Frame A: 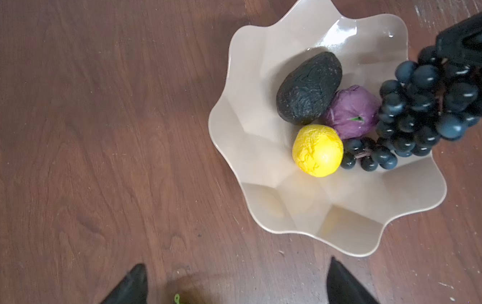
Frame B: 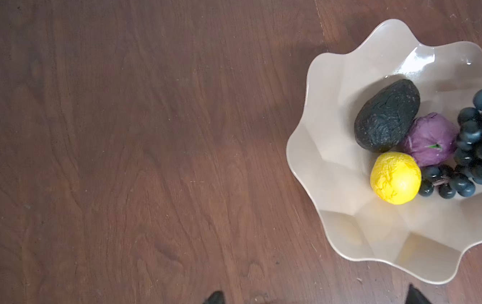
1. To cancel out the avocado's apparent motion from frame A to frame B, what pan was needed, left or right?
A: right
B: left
A
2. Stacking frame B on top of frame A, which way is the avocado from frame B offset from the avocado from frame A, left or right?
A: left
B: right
B
